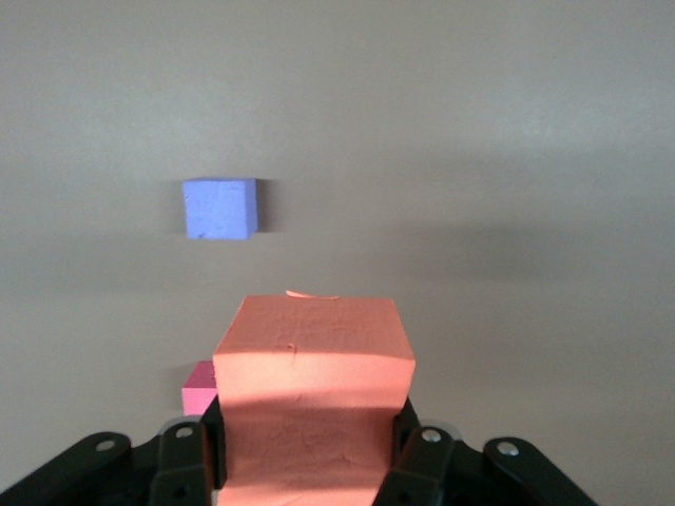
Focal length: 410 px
Input: What would you say the width of the purple block at pixel (219, 209) is? I need it in metres.
Output: Roughly 0.075 m.
Input: Taking depth into account, what's the distance between the orange block at pixel (311, 358) and the pinkish-red block at pixel (197, 392)? I need it in metres.
Output: Roughly 0.390 m.
